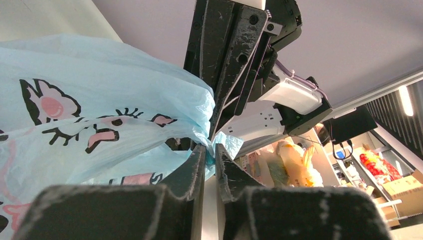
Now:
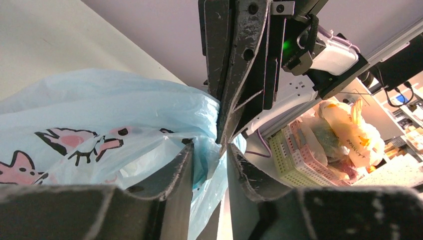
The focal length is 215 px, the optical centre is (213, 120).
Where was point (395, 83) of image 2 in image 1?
[341, 139]
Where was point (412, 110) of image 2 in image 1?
[346, 167]
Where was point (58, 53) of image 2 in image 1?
[36, 21]
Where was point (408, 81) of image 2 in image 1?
[351, 140]
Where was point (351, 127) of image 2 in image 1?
[301, 169]
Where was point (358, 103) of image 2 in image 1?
[311, 148]
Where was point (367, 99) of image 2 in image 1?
[317, 148]
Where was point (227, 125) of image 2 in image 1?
moved
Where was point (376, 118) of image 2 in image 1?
[321, 166]
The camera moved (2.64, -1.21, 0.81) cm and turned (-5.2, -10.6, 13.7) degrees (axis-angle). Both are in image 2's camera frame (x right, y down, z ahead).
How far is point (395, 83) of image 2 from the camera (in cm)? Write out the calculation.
Match in image 1: (341, 139)
Lens distortion: small
Corrected for the turn = (341, 139) rotated by (5.2, 10.6, -13.7) degrees = (401, 80)
Disparity in x = 401 - 395 = 6 px, too small to triangulate
Depth: about 82.1 cm
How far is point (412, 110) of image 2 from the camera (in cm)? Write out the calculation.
Match in image 1: (346, 167)
Lens distortion: small
Corrected for the turn = (346, 167) rotated by (5.2, 10.6, -13.7) degrees = (413, 110)
Disparity in x = 413 - 412 = 1 px, too small to triangulate
Depth: about 343.7 cm
